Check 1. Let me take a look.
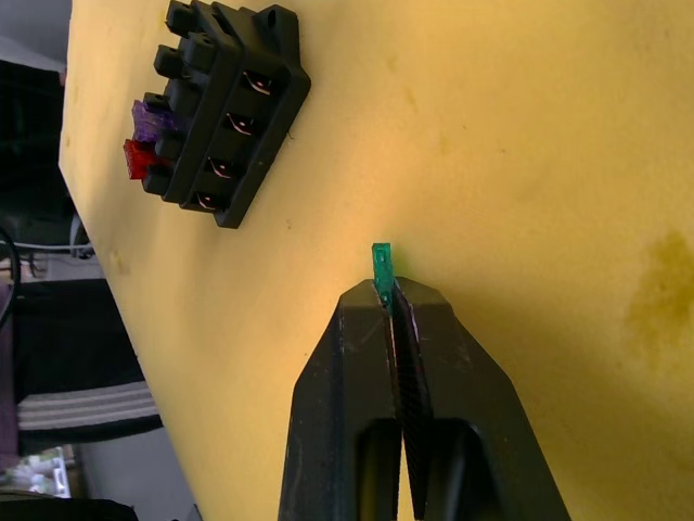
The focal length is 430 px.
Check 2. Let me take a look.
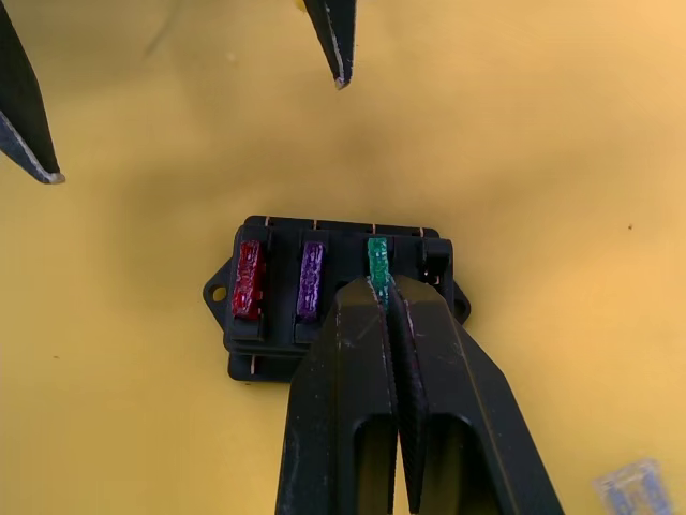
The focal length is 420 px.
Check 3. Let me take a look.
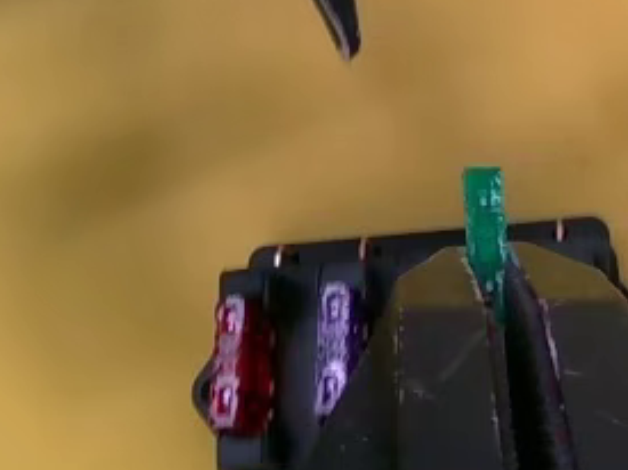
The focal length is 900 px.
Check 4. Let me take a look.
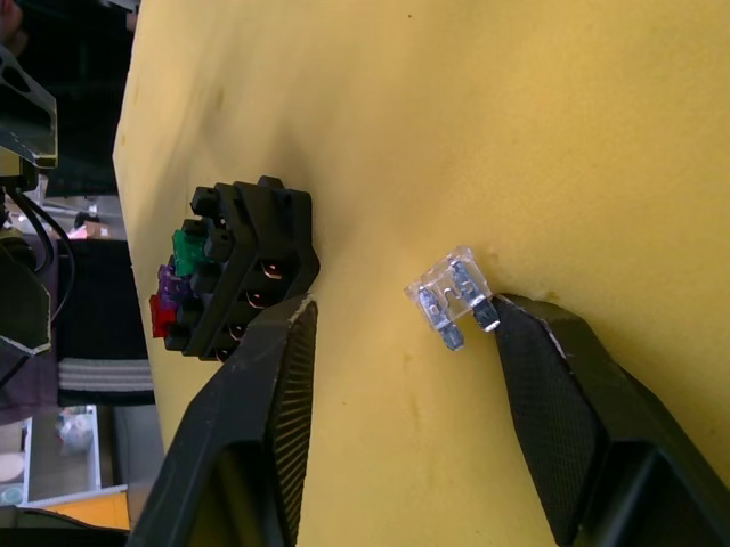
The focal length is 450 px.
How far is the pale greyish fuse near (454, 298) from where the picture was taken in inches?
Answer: 3.9 inches
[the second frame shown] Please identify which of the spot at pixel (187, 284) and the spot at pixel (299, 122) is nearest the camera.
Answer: The spot at pixel (187, 284)
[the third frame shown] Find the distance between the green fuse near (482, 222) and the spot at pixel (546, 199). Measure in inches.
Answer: 2.7 inches
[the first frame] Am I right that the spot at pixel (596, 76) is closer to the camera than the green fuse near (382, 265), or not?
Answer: Yes
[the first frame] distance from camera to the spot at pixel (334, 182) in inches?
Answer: 4.8 inches
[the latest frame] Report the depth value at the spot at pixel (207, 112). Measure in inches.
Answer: 10.1 inches
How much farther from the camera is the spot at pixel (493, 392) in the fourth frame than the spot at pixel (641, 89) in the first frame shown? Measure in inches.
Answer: 1.1 inches
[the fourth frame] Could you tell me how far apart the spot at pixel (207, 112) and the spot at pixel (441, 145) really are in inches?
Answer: 7.6 inches
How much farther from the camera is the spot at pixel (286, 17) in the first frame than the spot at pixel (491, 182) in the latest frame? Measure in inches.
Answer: 1.3 inches
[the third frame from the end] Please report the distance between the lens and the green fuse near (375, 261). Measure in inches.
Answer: 4.2 inches
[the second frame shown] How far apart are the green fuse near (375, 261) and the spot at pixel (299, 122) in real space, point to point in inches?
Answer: 2.9 inches
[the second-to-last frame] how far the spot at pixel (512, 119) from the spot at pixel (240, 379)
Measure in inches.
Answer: 2.7 inches
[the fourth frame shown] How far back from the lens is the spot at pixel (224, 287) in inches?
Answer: 5.9 inches
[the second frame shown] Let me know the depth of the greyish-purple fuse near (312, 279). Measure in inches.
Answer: 4.6 inches
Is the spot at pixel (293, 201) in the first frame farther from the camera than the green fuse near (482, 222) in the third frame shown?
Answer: Yes
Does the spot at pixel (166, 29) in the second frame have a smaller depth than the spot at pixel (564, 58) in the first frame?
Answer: No
